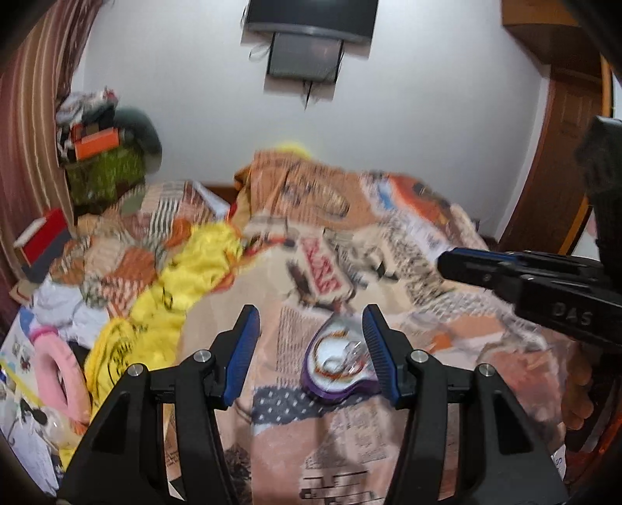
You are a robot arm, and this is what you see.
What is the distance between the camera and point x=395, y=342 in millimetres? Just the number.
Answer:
88
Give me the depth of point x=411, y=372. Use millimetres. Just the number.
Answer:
71
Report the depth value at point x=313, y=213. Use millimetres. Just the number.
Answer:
607
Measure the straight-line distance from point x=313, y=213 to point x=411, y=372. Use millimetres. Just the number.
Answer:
554
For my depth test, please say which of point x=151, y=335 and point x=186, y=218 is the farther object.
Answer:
point x=186, y=218
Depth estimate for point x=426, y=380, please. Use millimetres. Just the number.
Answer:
63
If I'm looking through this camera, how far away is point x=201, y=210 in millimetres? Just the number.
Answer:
867
